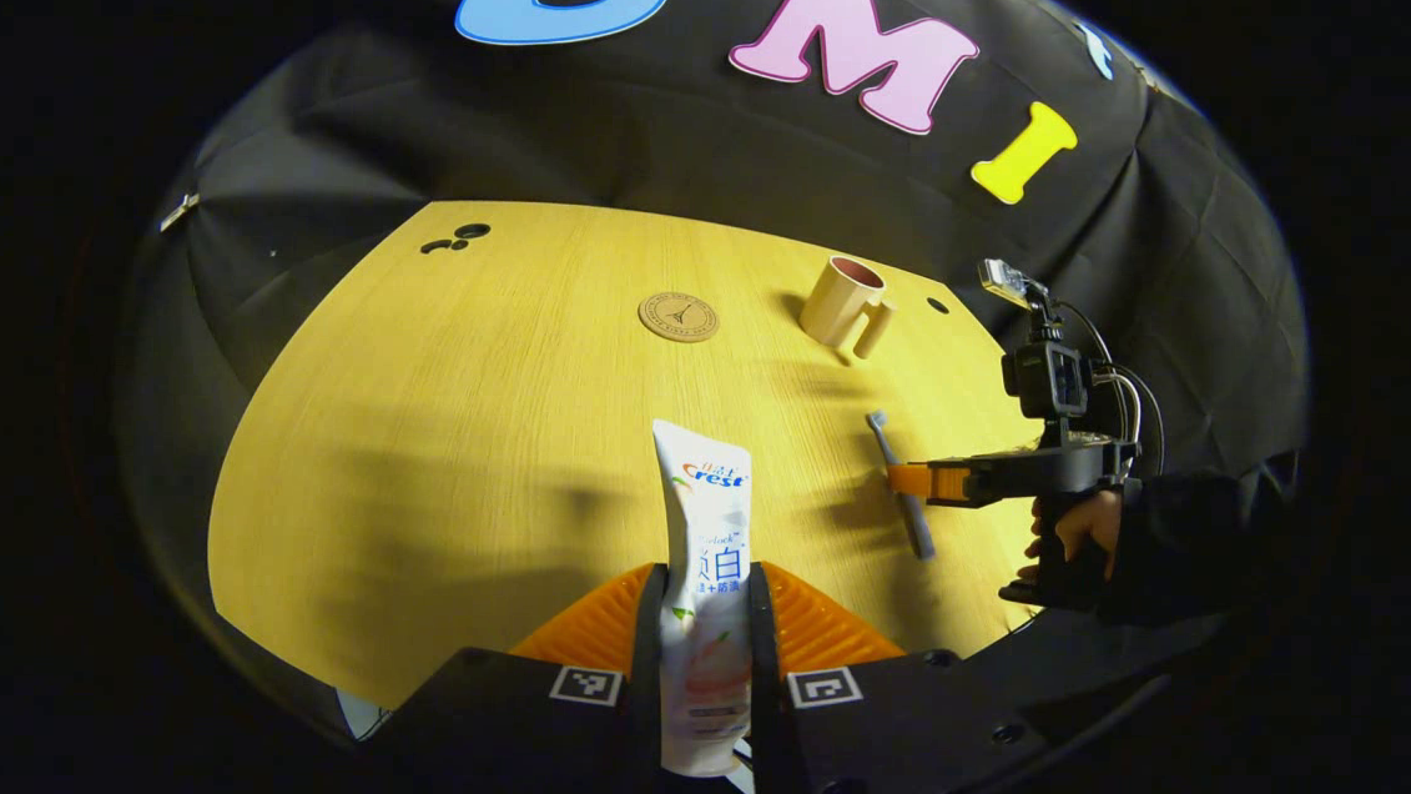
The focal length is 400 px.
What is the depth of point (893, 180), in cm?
53.6
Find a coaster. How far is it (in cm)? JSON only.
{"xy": [676, 315], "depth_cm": 43.1}
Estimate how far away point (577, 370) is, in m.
0.34
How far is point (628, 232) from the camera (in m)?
0.54
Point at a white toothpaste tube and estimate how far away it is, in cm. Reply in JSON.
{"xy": [704, 465], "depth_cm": 13.9}
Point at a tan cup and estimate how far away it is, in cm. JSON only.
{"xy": [847, 294], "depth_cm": 41.9}
